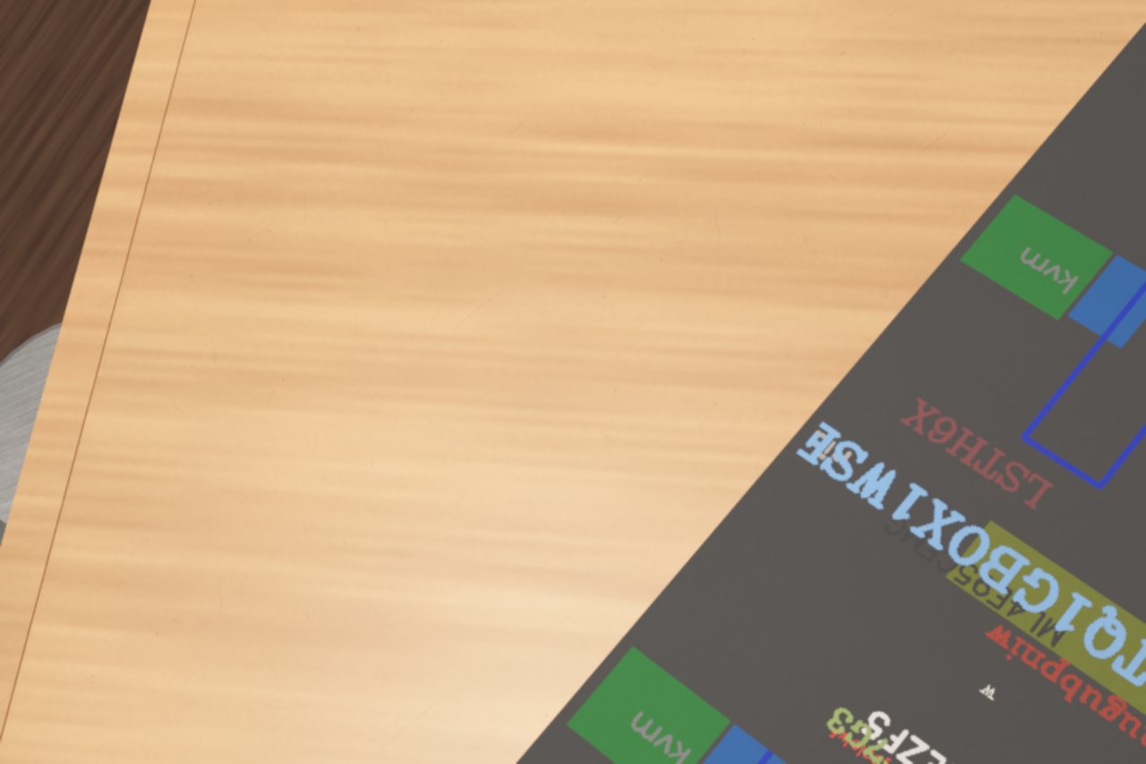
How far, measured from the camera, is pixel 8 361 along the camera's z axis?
1.527ft

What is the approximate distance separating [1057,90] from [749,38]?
0.147 ft

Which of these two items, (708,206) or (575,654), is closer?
(575,654)

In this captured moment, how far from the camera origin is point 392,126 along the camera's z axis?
28.5cm

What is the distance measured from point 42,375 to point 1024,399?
28.8 centimetres

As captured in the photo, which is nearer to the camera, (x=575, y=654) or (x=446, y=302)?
(x=575, y=654)

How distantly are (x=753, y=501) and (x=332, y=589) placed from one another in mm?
57

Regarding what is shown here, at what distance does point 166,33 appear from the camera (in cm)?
29.8

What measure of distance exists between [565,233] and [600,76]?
0.089 ft

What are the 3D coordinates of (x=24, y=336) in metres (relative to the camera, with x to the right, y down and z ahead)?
(-0.174, -0.014, 0.614)

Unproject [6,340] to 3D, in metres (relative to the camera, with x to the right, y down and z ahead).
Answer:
(-0.179, -0.013, 0.614)

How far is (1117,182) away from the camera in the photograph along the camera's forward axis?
0.826 ft

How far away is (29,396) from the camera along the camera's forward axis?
46.0 centimetres

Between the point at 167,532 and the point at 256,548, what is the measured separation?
0.013 meters

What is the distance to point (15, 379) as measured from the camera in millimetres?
463

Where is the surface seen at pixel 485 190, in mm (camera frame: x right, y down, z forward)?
(-13, -28, 278)

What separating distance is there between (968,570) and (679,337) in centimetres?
5.4

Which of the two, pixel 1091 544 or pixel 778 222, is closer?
pixel 1091 544

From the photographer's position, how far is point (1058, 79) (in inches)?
10.80

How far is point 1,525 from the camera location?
0.446 meters

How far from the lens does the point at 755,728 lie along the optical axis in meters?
0.225
